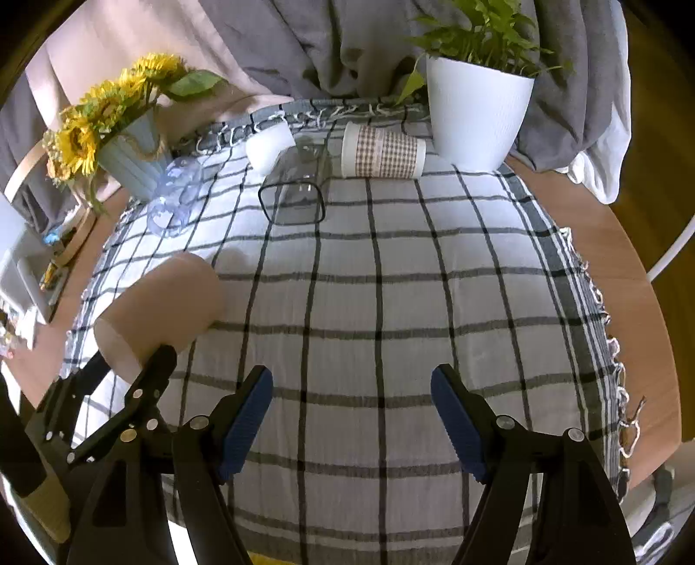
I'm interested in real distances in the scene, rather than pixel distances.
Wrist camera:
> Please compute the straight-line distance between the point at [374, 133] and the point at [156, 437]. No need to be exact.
13 inches
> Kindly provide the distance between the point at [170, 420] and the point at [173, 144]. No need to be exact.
21 inches
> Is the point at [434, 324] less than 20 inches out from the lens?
yes
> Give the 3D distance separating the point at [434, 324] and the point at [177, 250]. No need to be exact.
12 inches
